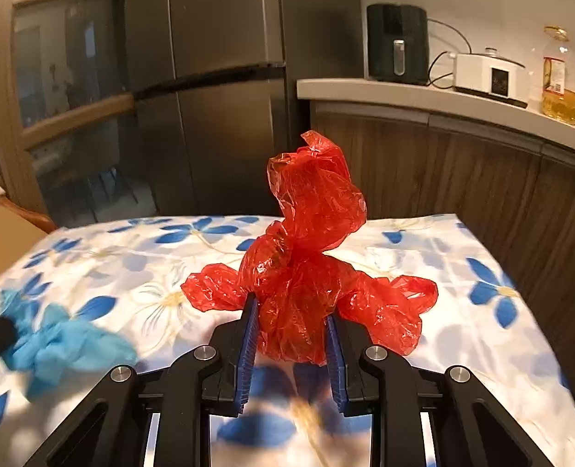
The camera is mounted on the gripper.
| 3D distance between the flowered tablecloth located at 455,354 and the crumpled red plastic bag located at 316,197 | 16.7 centimetres |
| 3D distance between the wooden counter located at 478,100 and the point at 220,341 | 64.3 centimetres |
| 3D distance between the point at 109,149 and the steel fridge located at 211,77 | 63.5 centimetres |
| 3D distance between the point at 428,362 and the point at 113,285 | 28.7 centimetres |
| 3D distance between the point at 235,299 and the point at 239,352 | 6.3 centimetres |
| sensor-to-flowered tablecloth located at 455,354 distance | 17.0 centimetres |
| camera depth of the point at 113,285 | 24.0 centimetres |
